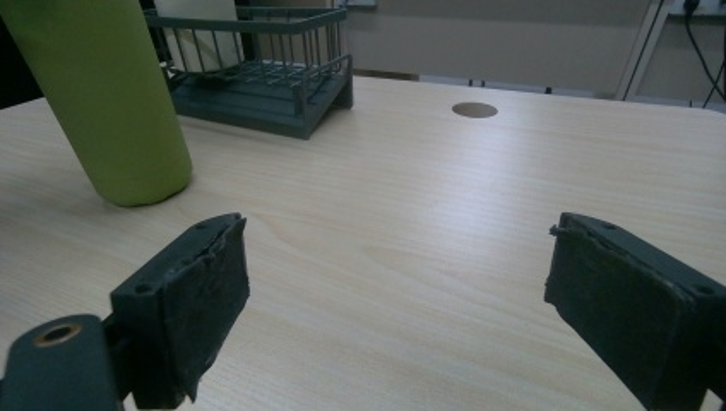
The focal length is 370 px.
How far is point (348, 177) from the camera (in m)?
0.309
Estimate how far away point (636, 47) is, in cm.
131.0
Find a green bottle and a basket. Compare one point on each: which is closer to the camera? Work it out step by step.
Green bottle: pixel (81, 38), depth ≈ 21.1 cm
Basket: pixel (271, 86), depth ≈ 41.7 cm
Comparison: 21.1 < 41.7
Closer: green bottle
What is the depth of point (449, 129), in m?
0.389
